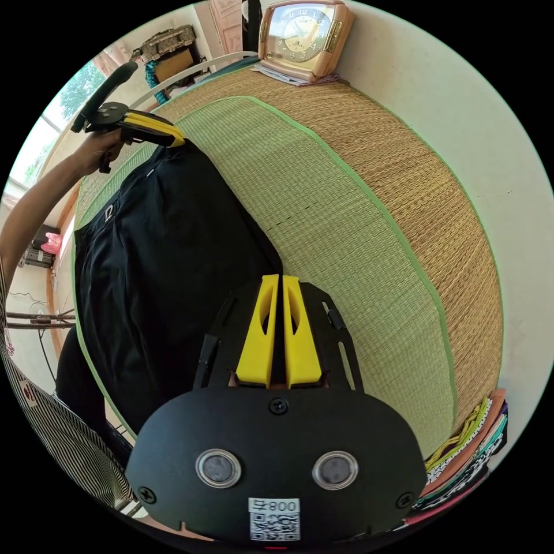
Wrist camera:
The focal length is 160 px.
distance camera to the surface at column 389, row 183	16.8 centimetres
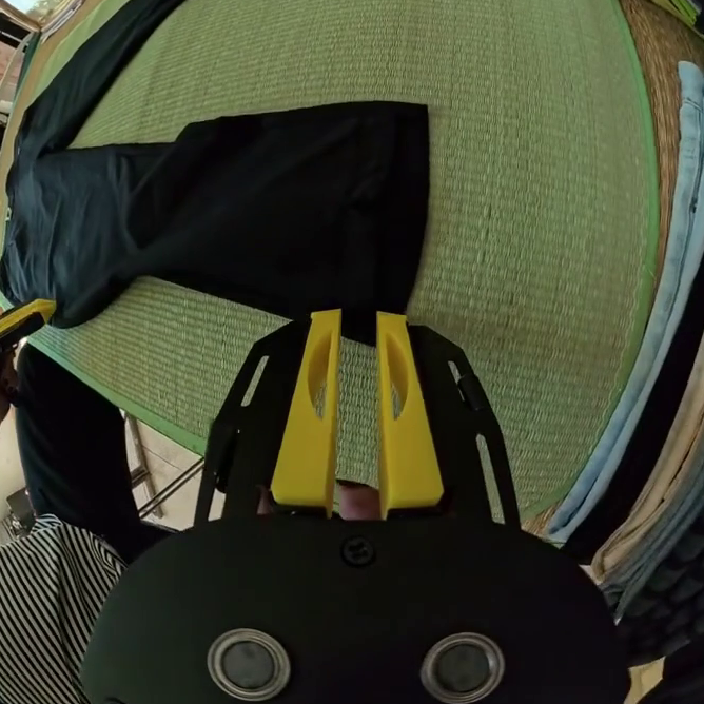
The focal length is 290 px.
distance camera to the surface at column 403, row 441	7.3 centimetres
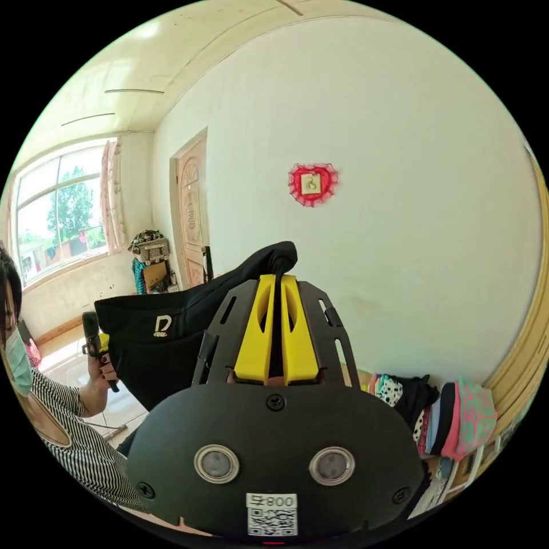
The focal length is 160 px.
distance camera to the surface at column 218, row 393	4.6 centimetres
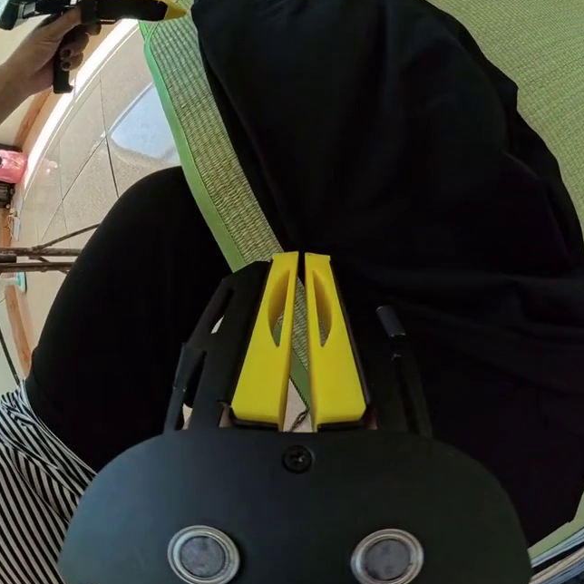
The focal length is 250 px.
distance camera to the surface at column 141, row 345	17.2 centimetres
